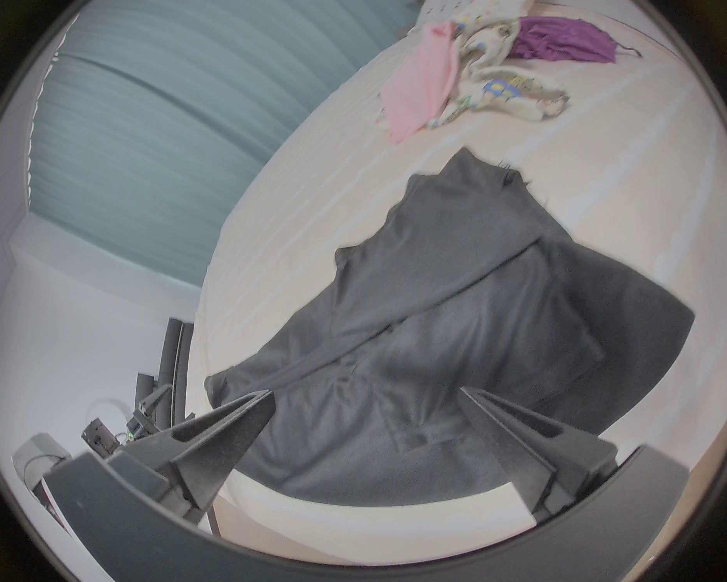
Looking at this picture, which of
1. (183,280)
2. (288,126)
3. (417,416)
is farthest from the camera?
(183,280)

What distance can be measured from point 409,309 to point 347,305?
60 millimetres

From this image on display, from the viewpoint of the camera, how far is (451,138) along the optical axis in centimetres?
18.6

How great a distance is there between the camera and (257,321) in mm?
330

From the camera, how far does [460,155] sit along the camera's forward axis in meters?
0.143

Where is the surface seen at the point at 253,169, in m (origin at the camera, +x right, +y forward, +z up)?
(-0.828, 1.254, 0.920)

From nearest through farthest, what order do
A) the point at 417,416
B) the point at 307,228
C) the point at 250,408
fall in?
the point at 250,408 < the point at 417,416 < the point at 307,228

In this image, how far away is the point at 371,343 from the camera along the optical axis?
0.156 m

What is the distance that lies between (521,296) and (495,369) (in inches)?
1.78

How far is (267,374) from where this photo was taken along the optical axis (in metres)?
0.235

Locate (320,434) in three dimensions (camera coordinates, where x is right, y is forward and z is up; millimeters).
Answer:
(-40, 160, -132)

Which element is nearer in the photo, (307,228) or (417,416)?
(417,416)

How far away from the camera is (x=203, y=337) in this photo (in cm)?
60.2

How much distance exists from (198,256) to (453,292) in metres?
2.460

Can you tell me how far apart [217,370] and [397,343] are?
487 mm

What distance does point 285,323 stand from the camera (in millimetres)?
248

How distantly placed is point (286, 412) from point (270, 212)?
49.0 cm

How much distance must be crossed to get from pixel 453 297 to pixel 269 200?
622mm

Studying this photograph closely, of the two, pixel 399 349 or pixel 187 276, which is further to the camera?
pixel 187 276

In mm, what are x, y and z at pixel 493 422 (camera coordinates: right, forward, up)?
(47, 57, -47)

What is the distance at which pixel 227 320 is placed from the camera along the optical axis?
0.447m

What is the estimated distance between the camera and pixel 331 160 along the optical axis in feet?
1.180

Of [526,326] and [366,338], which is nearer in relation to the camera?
[526,326]
